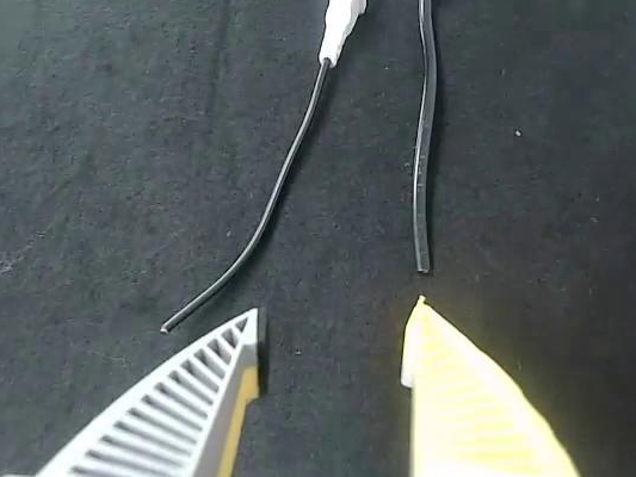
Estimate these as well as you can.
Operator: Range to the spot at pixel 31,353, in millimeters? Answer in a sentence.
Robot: The spot at pixel 31,353 sits about 192 mm away.
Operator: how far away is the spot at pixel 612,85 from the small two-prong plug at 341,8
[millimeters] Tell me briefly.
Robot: Just about 109 mm.
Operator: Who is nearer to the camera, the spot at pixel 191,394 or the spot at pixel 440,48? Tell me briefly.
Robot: Should be the spot at pixel 191,394.
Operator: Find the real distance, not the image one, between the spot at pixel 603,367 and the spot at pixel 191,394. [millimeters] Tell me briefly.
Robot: 132 mm or so.
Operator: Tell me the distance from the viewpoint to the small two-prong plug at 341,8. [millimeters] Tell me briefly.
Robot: Depth: 227 mm.
